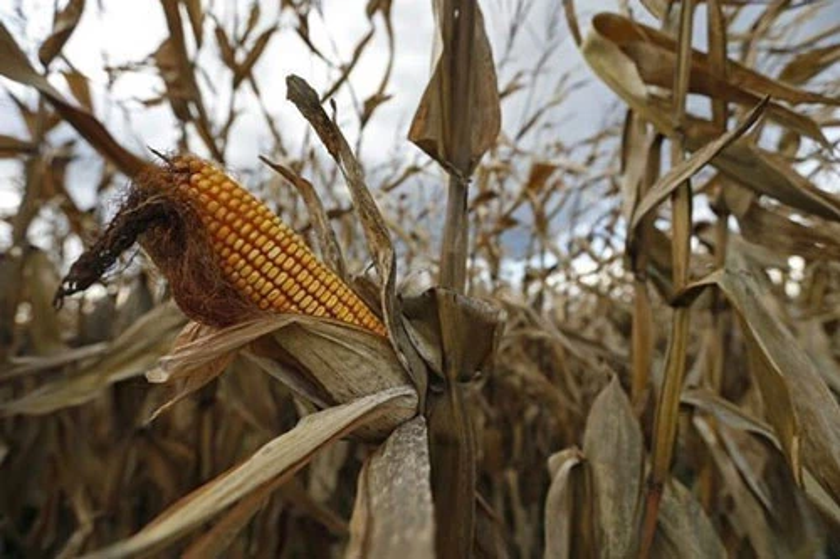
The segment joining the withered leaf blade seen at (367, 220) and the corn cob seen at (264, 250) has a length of 0.064 metres.
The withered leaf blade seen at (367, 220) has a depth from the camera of 0.731 metres.
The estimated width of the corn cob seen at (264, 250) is 0.044 metres.
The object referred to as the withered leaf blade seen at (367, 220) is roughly 0.192 metres long.
